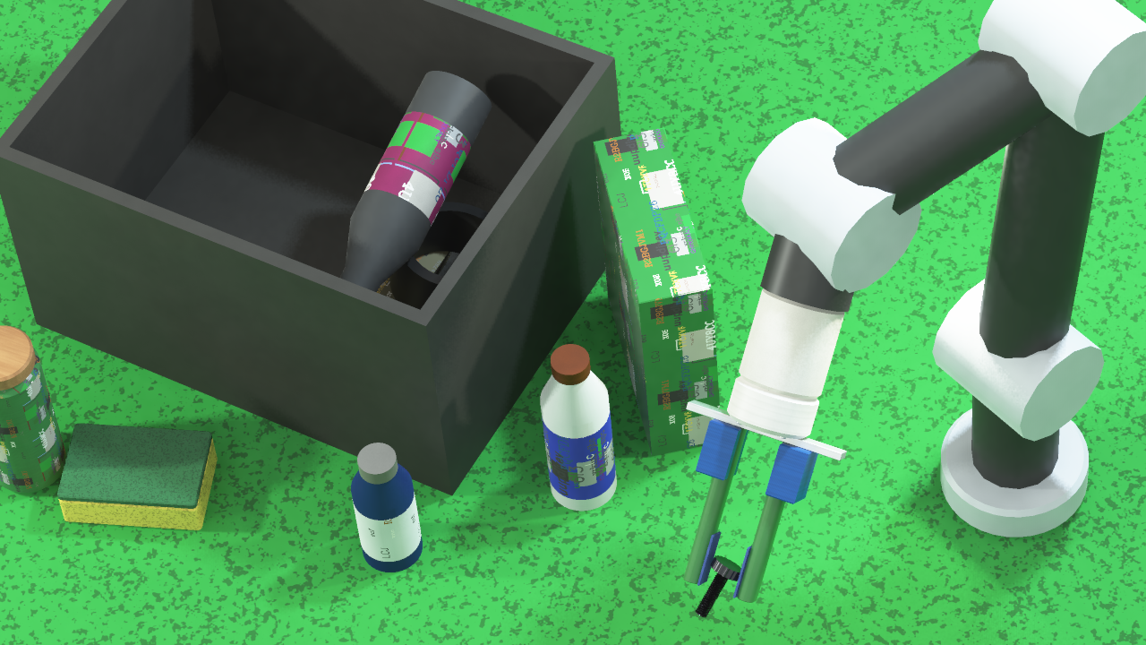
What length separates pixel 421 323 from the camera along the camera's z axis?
3021mm

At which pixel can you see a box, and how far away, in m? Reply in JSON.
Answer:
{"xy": [657, 288], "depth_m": 3.054}

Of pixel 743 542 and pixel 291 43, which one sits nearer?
pixel 743 542

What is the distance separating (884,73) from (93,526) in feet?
2.589

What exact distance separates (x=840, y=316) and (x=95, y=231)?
637 millimetres

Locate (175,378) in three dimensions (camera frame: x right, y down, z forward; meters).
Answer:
(-0.326, 0.046, 3.278)

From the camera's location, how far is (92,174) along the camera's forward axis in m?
3.299

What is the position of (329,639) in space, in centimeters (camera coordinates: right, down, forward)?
(-18.9, 24.6, 311.5)

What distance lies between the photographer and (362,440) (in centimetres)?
319.8

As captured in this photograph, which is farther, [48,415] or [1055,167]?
[48,415]

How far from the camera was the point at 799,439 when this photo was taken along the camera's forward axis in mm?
2904

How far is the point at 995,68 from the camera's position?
2.795 m

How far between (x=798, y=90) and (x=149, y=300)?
606 millimetres

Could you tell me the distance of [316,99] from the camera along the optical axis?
11.197 ft

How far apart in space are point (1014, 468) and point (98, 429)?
2.402 ft

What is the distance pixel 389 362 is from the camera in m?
3.085

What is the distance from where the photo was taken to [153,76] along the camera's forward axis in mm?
3335
